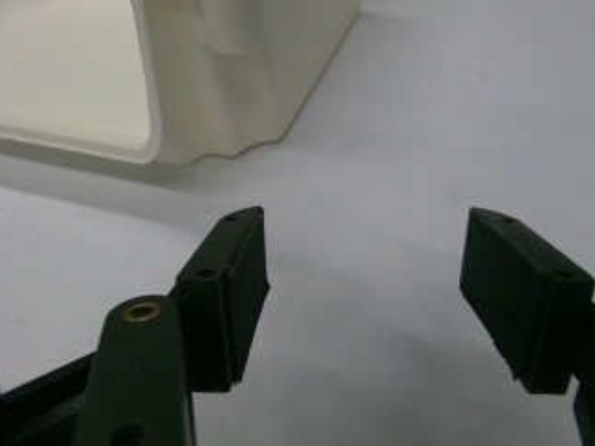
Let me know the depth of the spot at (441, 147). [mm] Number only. 171
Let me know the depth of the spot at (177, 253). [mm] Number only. 151
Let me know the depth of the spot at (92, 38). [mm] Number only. 271
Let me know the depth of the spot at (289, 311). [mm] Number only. 130
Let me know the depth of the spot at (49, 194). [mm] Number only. 179
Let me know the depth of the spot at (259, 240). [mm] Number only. 95
